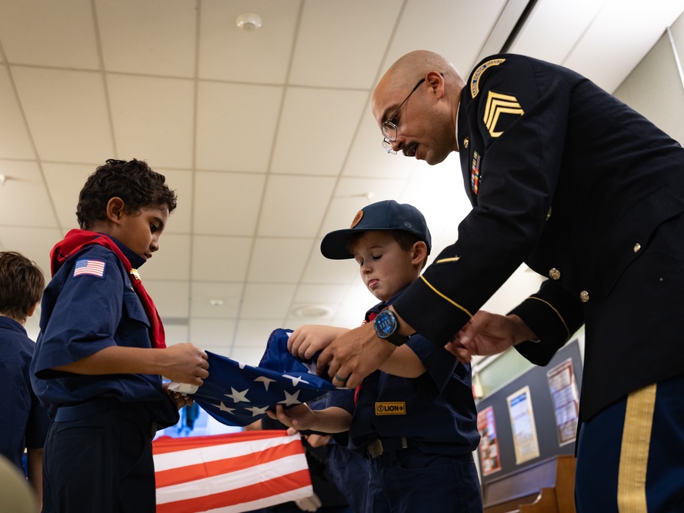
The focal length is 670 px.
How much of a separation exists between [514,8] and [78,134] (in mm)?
3096

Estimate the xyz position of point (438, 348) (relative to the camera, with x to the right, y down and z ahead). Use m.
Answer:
(0.23, 0.22, 1.64)

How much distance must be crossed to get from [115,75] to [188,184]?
1.37m

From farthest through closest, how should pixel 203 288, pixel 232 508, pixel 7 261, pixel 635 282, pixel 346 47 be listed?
1. pixel 203 288
2. pixel 346 47
3. pixel 232 508
4. pixel 7 261
5. pixel 635 282

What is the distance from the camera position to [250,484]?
126 inches

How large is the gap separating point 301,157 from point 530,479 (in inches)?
130

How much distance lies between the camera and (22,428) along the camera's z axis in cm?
227

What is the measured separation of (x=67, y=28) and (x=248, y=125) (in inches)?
54.5

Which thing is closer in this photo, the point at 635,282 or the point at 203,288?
the point at 635,282

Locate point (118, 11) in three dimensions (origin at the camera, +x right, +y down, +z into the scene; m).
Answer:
(-1.26, -1.38, 3.77)

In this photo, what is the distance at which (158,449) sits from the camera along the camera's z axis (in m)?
3.26

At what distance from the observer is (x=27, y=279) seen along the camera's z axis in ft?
8.23

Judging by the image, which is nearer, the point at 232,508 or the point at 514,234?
the point at 514,234

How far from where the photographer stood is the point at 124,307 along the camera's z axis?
1.69 m

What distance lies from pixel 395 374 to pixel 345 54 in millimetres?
3014

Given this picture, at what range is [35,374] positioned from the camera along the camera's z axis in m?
1.49

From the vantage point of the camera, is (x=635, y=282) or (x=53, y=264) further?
(x=53, y=264)

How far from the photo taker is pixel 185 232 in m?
6.30

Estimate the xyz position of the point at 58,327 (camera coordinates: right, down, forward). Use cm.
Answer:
(-63, 16, 149)

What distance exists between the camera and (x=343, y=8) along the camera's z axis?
383 cm

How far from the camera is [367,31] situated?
13.2 feet

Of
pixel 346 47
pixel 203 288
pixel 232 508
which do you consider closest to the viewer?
pixel 232 508

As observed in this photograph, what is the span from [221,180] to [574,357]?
343 cm
